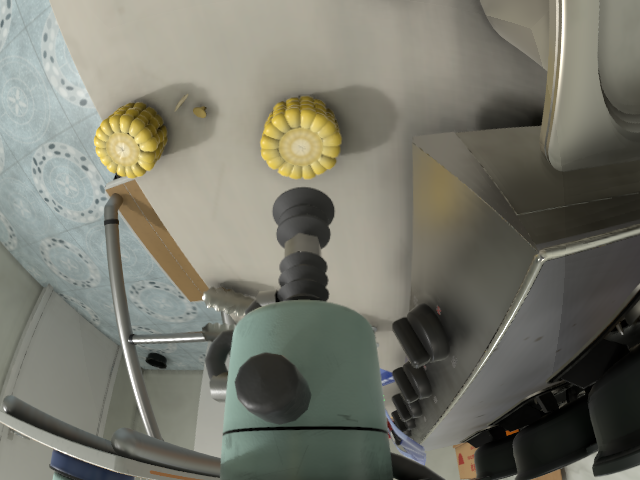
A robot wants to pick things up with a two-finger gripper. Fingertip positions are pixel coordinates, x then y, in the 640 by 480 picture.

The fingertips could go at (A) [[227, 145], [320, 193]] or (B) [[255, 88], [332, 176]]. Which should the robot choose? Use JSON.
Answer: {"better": "B", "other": "slips"}

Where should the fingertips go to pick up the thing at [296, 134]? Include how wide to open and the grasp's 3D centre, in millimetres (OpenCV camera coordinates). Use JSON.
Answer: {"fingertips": [[245, 132], [356, 134]], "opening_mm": 65, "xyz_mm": [-11, -62, 172]}

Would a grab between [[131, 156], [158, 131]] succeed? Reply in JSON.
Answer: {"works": false, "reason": "too_narrow"}

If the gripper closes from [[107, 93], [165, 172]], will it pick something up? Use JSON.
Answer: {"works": true}

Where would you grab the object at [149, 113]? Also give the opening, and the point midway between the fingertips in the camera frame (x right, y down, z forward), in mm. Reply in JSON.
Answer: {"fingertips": [[102, 101], [171, 168]], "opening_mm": 65, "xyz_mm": [-114, -65, 164]}

